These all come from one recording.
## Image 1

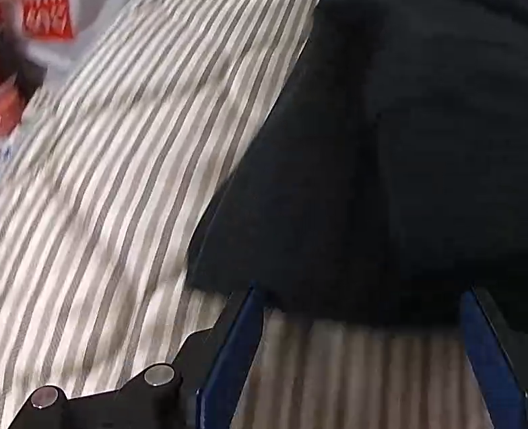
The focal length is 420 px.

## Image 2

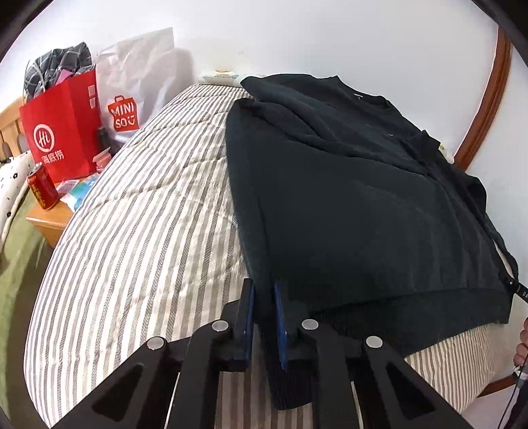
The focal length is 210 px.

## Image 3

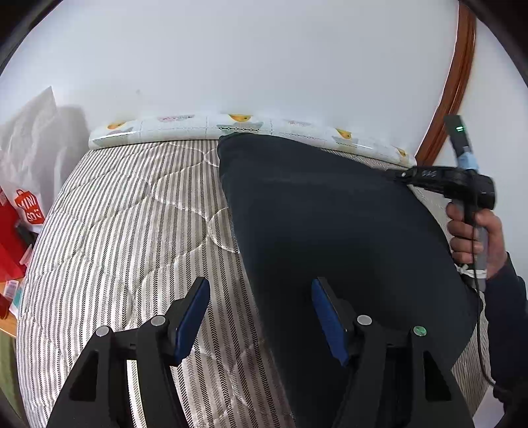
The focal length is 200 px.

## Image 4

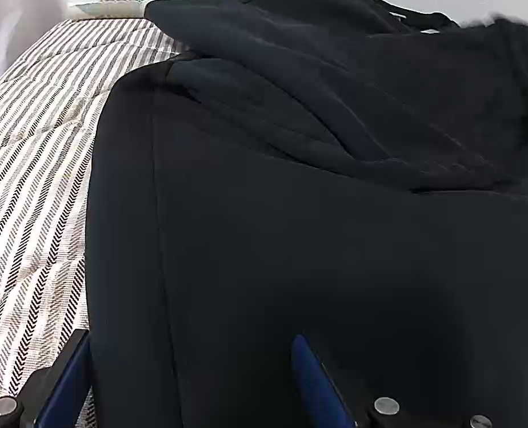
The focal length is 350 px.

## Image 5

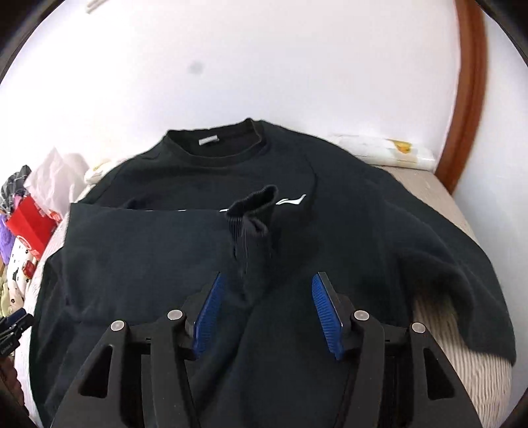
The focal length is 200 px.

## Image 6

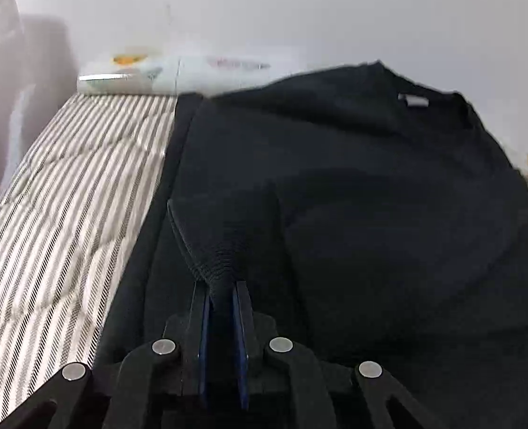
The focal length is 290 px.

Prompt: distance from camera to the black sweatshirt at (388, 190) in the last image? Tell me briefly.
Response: Maybe 8.5 inches.

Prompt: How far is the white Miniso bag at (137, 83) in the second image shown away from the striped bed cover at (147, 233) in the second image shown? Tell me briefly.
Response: Somewhere around 16.3 inches.

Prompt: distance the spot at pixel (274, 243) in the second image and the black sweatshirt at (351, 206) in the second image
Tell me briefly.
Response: Around 3.4 inches, point to point.

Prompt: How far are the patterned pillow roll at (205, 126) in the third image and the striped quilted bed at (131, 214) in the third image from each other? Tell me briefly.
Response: Estimated: 8.3 inches.

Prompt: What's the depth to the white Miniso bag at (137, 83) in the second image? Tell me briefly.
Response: Estimated at 13.3 inches.

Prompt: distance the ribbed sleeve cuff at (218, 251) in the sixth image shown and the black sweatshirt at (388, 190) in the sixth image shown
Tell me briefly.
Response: Approximately 5.8 inches.

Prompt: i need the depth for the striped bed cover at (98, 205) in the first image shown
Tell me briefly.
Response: Maybe 6.9 inches.

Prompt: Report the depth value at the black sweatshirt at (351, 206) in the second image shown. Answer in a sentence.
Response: It's roughly 7.1 inches from the lens.

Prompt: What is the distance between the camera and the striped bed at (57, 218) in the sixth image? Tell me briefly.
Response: About 6.5 inches.

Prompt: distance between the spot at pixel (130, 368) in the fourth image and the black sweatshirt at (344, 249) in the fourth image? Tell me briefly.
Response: 3.8 inches

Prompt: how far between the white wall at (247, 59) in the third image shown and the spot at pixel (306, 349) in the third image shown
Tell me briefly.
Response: Somewhere around 16.4 inches.

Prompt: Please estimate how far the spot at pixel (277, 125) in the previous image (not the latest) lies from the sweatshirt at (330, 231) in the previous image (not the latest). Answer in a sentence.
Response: They're about 8.1 inches apart.

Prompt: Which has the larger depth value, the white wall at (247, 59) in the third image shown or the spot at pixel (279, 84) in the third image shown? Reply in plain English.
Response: The spot at pixel (279, 84) in the third image shown, I'd say.

